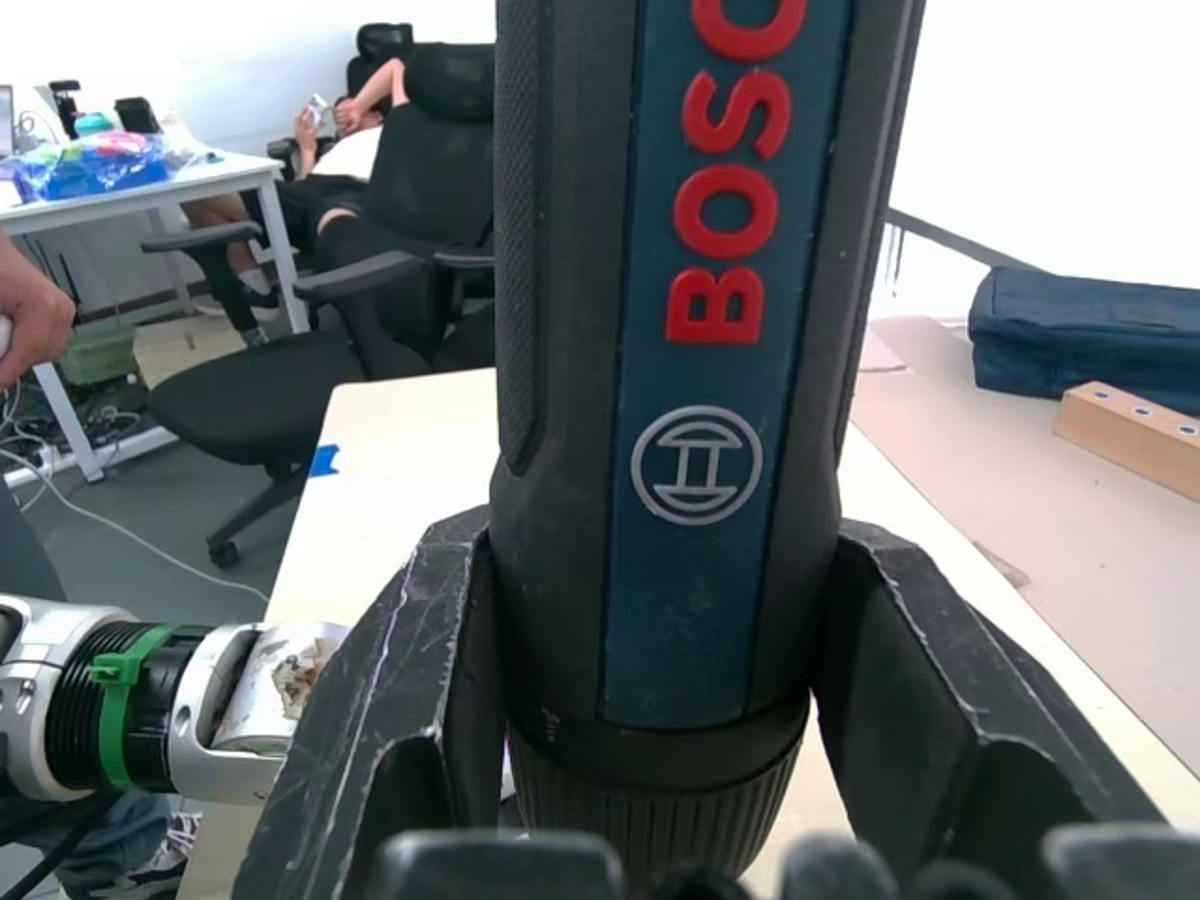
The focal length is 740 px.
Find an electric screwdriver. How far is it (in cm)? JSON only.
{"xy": [689, 214], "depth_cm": 5.9}
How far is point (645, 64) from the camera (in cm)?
5.6
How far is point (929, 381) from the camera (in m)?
0.60
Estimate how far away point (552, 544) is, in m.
0.07
